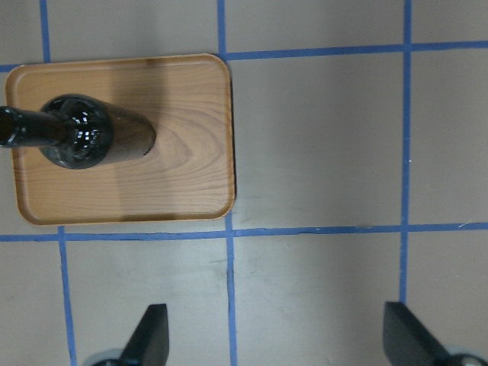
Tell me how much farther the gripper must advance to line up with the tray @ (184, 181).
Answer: approx. 33.3 centimeters
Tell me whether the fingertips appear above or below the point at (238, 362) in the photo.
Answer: above
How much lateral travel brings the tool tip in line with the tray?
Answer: 9.8 centimeters left
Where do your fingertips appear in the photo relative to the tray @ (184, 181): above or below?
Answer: below
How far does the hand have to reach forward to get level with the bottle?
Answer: approx. 15.8 centimeters
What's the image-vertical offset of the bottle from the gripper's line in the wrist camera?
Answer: 8.8 centimeters up
